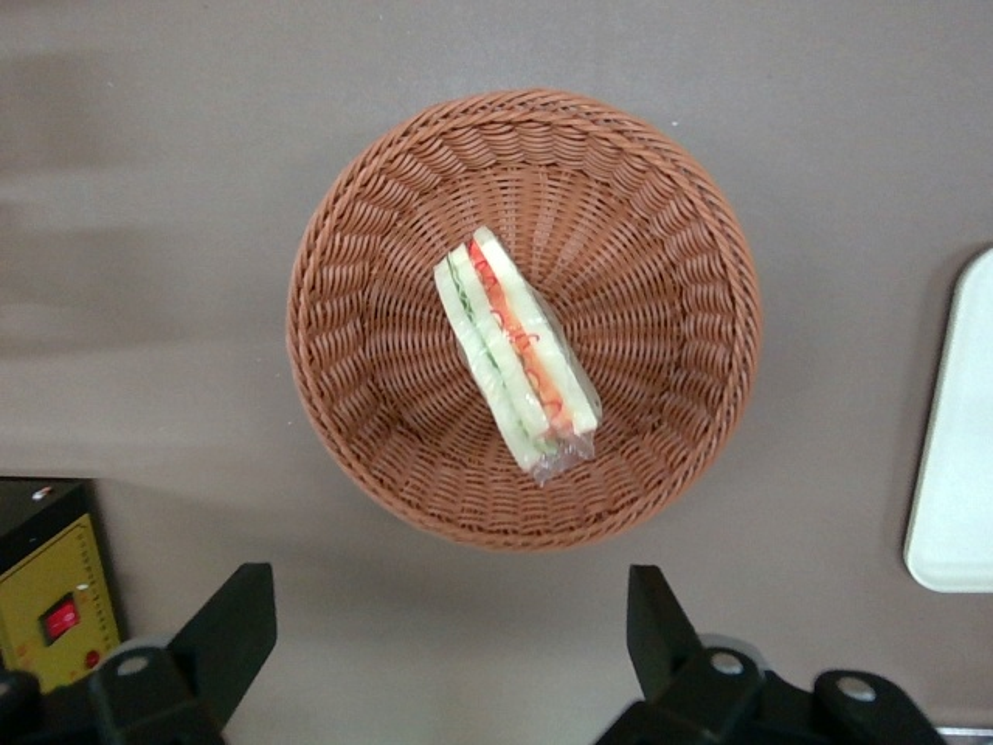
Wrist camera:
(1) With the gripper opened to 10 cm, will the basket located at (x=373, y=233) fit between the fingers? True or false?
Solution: false
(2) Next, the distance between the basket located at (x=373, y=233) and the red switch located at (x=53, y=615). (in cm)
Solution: 36.7 cm
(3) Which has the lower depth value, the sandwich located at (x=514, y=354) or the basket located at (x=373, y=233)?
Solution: the sandwich
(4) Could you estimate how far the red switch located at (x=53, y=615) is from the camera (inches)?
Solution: 17.3 in
